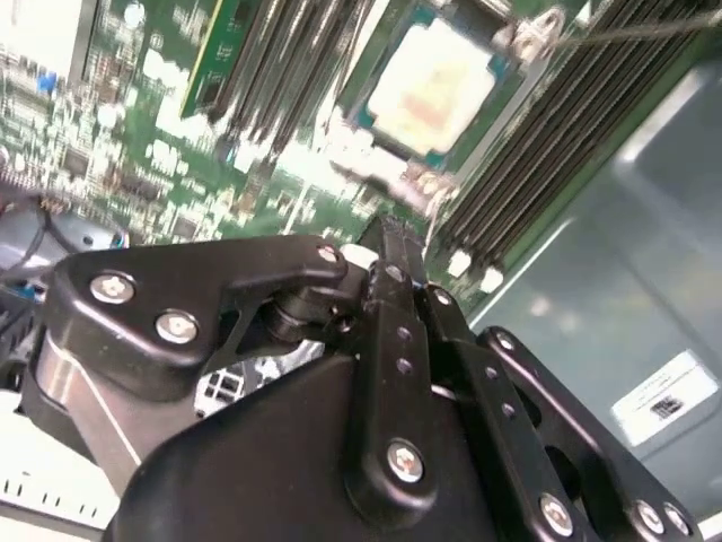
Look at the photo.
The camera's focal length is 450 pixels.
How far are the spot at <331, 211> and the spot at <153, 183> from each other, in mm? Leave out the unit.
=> 89
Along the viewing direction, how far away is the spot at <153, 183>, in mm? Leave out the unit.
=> 222
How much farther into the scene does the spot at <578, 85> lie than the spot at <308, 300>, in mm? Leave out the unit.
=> 82
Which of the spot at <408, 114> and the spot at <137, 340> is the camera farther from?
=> spot at <408, 114>
